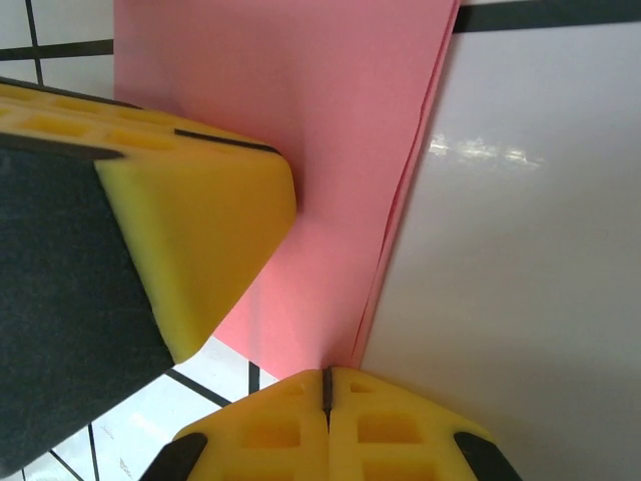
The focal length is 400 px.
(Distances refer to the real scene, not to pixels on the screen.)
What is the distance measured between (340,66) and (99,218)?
5.1 centimetres

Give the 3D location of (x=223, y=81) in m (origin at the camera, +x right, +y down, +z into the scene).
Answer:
(-0.022, -0.038, 0.091)

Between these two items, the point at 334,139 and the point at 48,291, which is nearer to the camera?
the point at 48,291

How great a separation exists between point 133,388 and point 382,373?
0.049 metres

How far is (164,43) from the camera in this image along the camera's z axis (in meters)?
0.099

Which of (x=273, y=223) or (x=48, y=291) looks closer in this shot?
(x=48, y=291)

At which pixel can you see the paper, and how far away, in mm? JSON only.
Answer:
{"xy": [331, 130], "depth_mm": 79}

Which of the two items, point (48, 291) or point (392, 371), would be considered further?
point (392, 371)

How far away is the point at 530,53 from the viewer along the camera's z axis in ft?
0.191

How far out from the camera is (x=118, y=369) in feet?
0.201

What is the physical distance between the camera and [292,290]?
0.094 m

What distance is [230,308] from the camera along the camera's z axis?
7.0cm

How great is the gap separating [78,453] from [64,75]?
178 mm

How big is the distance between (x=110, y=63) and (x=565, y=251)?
12.3 cm

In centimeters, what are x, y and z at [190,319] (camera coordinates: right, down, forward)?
(-2.0, 1.2, 6.2)

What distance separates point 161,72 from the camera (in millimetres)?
102

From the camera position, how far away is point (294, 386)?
0.265 feet

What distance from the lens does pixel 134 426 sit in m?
0.155
